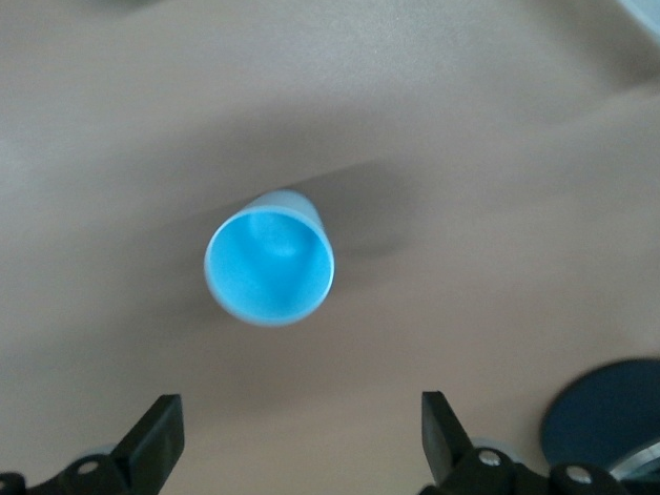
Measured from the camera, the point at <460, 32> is 27.0cm away.
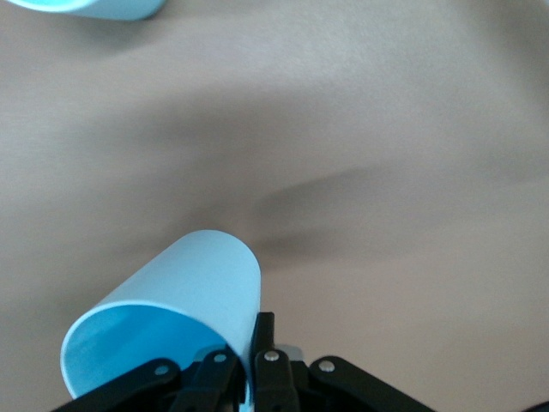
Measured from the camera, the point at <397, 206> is 24.9cm away.
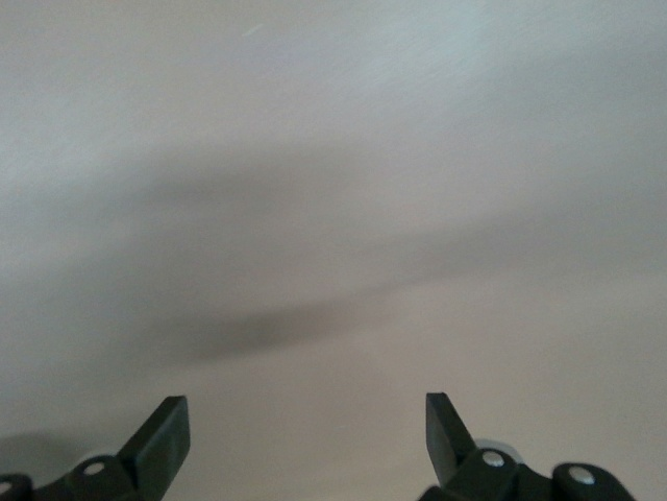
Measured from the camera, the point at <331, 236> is 25.3cm away.
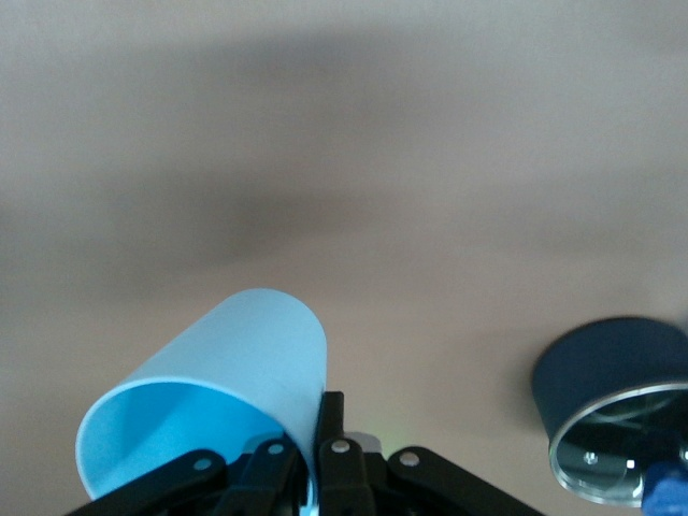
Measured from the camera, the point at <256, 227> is 37.3cm away.
